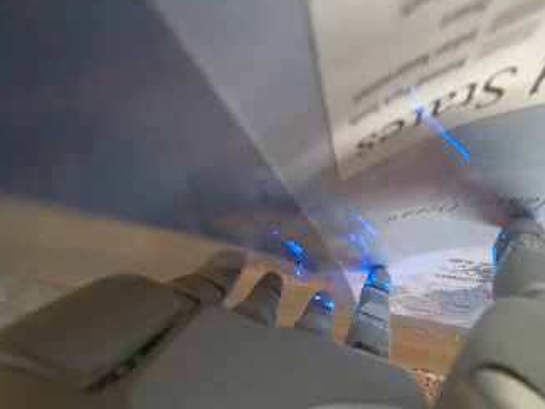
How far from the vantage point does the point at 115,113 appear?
0.143 m

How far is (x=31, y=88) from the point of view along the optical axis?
144mm

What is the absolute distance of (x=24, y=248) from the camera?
0.409 metres

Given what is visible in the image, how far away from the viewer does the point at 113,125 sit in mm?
151

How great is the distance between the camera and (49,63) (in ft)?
0.424

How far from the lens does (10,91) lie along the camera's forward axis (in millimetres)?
150

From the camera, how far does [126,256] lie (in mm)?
332

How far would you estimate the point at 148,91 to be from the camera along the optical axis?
0.126 m

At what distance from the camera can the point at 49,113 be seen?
6.15 inches
